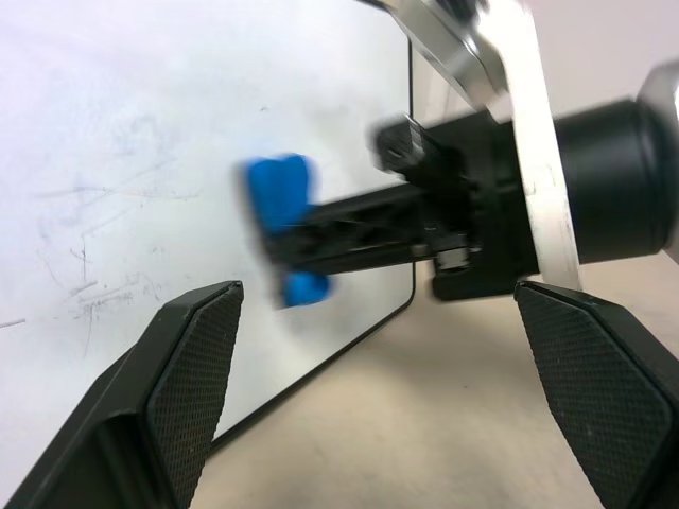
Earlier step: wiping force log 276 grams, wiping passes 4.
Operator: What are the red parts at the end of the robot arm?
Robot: They're blue, not red.
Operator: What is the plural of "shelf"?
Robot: Shelves
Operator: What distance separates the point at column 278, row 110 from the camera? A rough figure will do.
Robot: 0.19 m.
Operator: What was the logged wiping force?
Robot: 276 grams
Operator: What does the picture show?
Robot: A black robot arm with blue parts at its end reaches over a scuffed white board, seen from between two dark gripper fingers.
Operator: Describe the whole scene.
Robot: A white board with a dark edge and scattered scuff marks lies on a beige surface. A black and silver robot arm with blurry blue parts at its end reaches over it, with a white strip running across the arm. Two dark, textured gripper fingers show at the bottom of the view.
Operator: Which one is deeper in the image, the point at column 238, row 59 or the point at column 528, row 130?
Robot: The point at column 238, row 59.
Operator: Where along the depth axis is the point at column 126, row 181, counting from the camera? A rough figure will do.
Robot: 0.14 m.
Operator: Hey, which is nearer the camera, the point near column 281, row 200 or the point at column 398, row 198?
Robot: The point at column 398, row 198.
